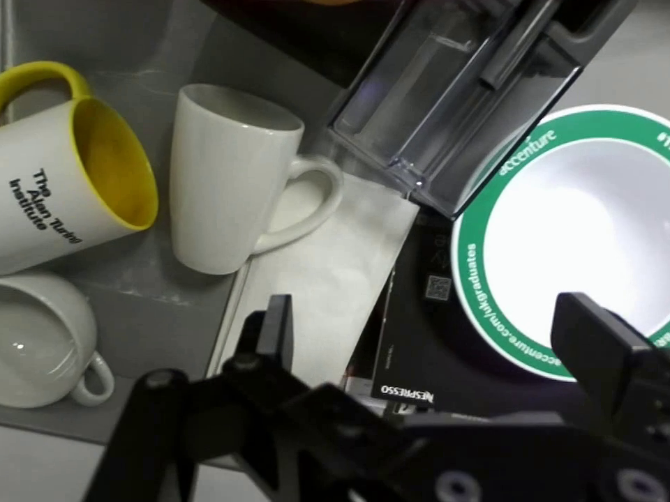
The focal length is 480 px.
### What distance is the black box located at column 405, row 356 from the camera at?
Around 33.5 cm.

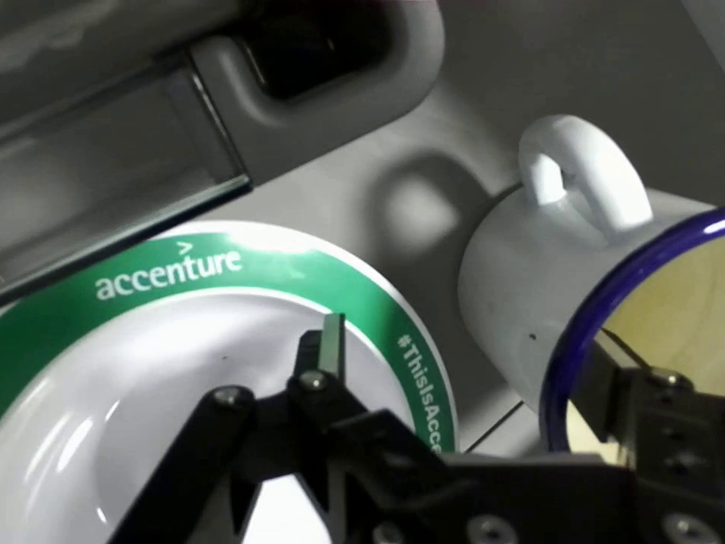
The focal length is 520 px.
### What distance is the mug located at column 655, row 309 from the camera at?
Around 19.9 cm.

